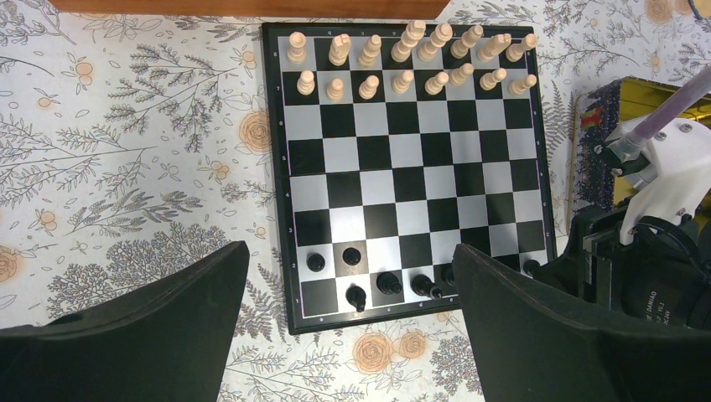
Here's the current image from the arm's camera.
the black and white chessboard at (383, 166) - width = 0.28 m
